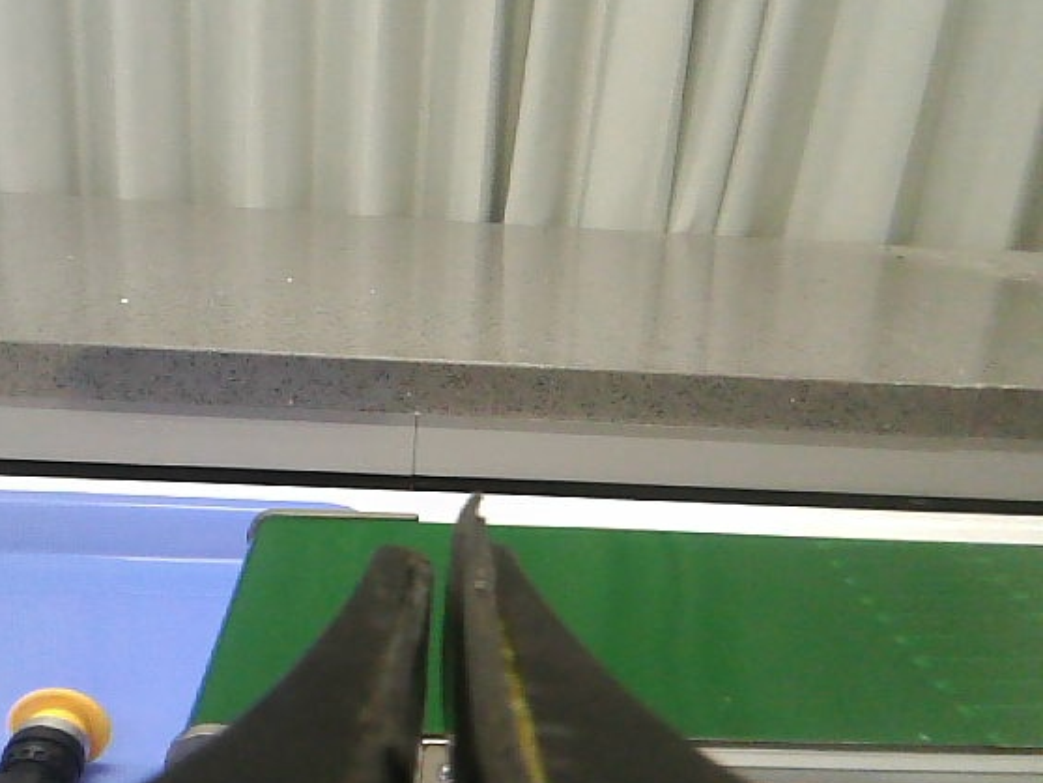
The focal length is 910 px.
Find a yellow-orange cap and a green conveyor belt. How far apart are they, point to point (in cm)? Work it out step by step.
Yellow-orange cap: at (68, 705), depth ≈ 36.2 cm
Green conveyor belt: at (750, 638), depth ≈ 36.7 cm
Offset in the image plane ≈ 27.0 cm
Depth offset = 36.7 − 36.2 = 0.5 cm
Total distance = √(offset in the image plane² + depth offset²) = √(27.0² + 0.5²) = 27.0 cm
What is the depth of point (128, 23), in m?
1.08
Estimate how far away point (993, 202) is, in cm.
118.4
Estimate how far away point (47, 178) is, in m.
1.16
